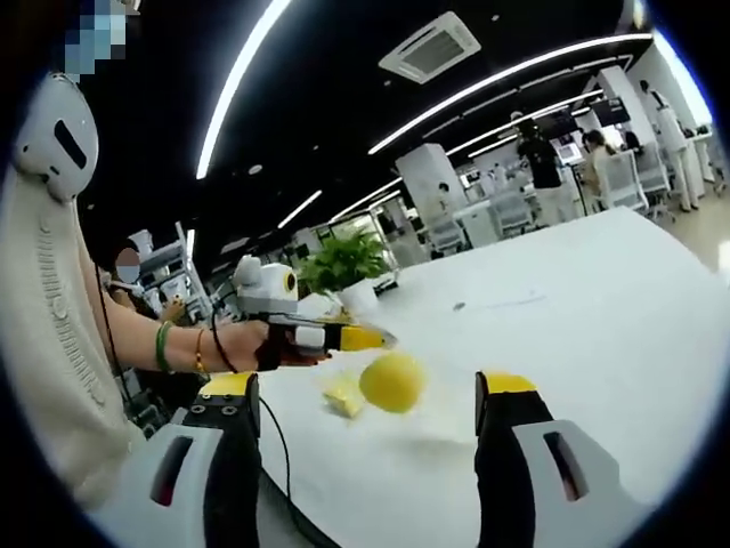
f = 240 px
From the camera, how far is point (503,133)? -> 4.758 meters
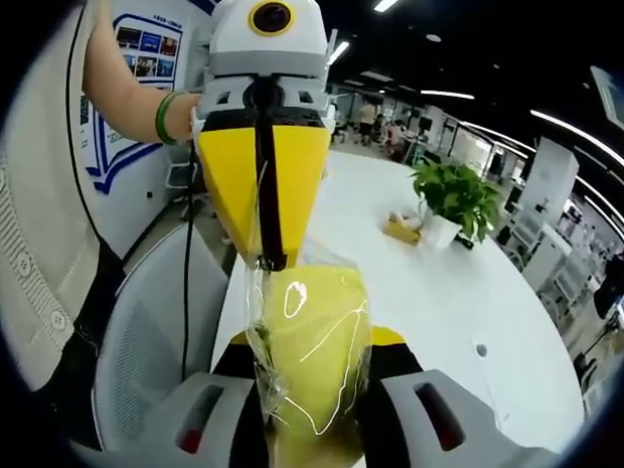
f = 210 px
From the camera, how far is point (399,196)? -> 1.046 meters
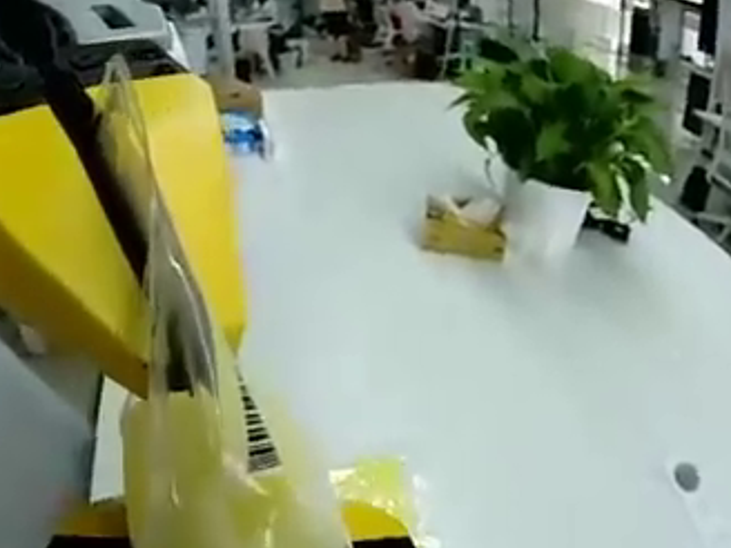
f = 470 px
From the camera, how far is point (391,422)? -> 0.460 meters
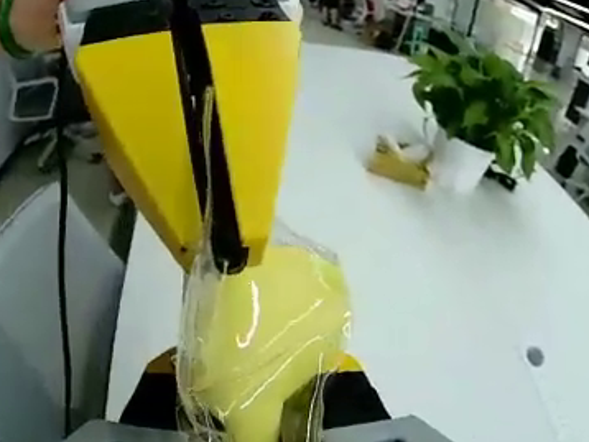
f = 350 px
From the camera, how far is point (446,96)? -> 0.639 meters
